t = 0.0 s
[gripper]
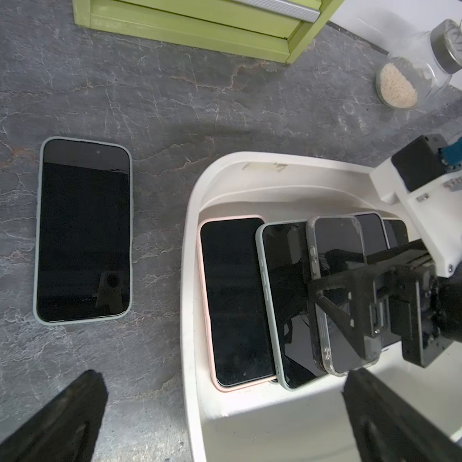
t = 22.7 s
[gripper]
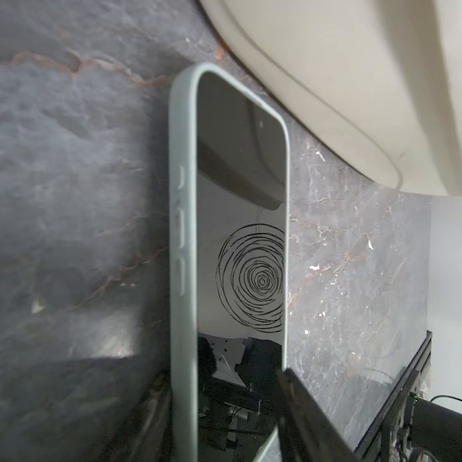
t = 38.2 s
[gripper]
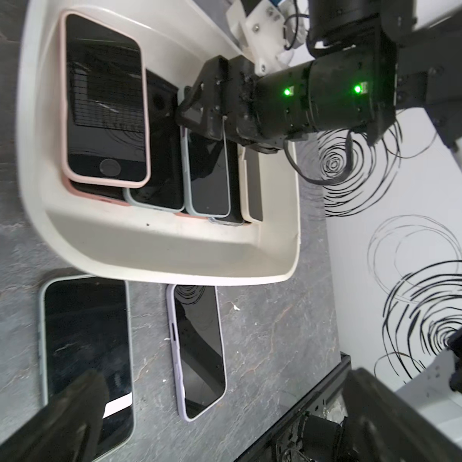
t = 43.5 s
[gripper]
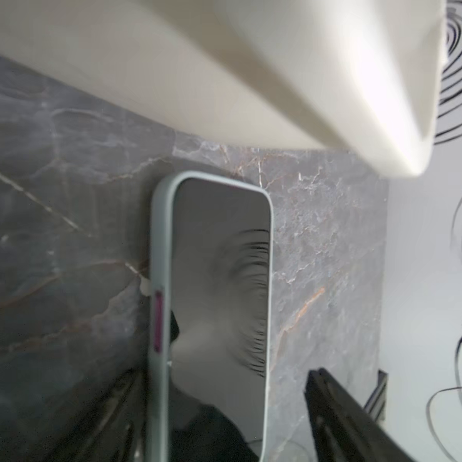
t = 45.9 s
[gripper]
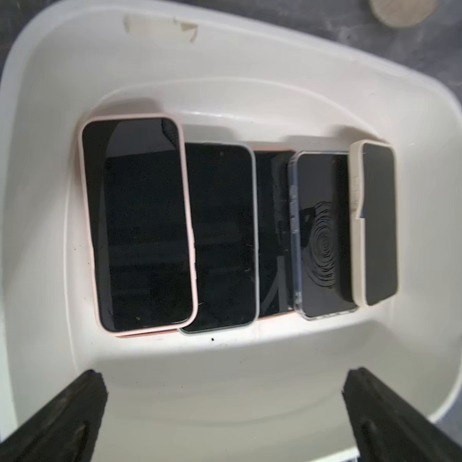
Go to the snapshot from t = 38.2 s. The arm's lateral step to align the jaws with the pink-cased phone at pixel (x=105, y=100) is 111 mm to the left.
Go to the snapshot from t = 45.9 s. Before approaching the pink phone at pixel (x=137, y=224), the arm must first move 64 mm to the left and 7 mm up.
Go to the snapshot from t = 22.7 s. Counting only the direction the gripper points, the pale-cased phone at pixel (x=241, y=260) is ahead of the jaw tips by 35 mm.
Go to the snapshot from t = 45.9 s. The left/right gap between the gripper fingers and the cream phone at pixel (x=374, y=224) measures 149 mm to the right.
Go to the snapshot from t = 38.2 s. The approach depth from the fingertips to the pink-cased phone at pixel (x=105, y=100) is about 208 mm.
